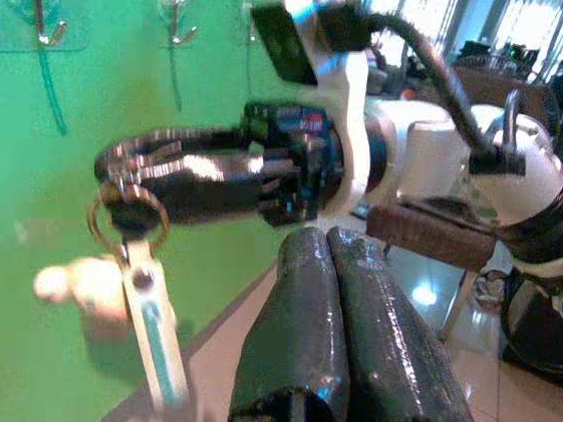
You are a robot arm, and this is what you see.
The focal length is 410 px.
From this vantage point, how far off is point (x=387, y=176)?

22.9cm.

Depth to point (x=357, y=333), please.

6.3cm.

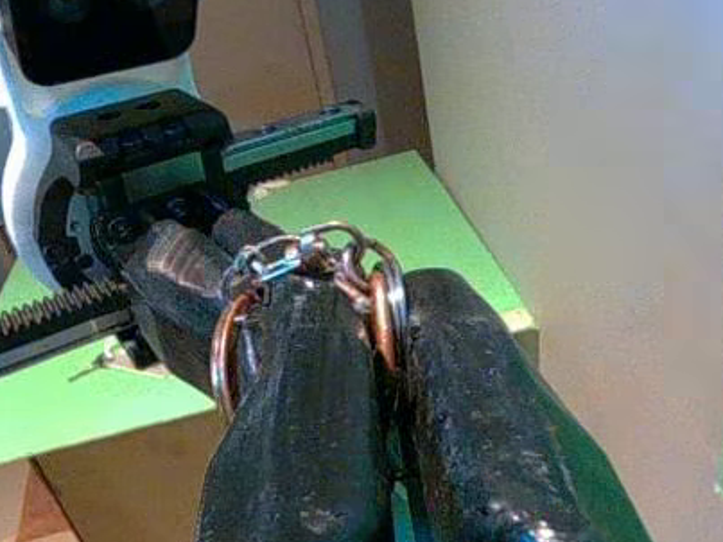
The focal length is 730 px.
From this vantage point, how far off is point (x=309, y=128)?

18.3cm.

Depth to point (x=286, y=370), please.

7.1cm.

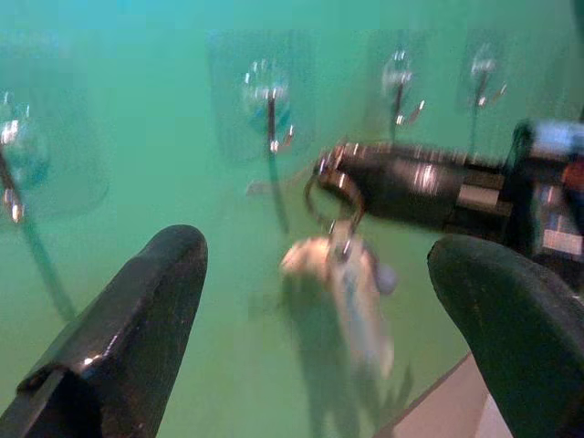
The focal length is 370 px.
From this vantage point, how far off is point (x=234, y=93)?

15.5cm.

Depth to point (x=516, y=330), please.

7.3cm.

